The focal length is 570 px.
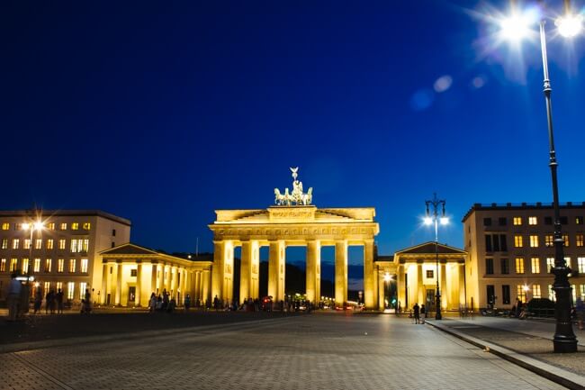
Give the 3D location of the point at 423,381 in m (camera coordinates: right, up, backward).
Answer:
(2.83, -4.02, -12.34)

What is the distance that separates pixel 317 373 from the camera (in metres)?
13.6

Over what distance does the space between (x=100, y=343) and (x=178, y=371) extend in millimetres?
7763

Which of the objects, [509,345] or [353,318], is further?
[353,318]

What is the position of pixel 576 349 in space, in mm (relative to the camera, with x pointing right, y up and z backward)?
(8740, -4765, -17594)

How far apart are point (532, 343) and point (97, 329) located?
1782 centimetres

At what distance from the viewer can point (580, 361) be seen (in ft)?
49.5

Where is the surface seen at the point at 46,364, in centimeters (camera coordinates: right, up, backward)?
(-592, -407, -1375)

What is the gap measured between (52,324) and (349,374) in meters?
18.7

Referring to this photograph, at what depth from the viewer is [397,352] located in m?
19.2

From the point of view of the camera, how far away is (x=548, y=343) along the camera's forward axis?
21.7m

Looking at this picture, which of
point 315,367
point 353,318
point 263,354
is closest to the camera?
point 315,367

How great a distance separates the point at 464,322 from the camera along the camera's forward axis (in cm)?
4412

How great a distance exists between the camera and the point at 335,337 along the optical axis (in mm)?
26625

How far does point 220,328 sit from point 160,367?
17.3m

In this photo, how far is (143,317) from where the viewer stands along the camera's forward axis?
38.7 meters

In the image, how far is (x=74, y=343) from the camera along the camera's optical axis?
19.1 m

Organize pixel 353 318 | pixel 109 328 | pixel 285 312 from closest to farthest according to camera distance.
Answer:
pixel 109 328, pixel 353 318, pixel 285 312

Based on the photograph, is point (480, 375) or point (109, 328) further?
point (109, 328)

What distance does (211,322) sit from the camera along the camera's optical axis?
112 ft

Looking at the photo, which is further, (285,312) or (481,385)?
(285,312)

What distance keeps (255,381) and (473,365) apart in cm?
688

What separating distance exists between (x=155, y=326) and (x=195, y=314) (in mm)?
20002
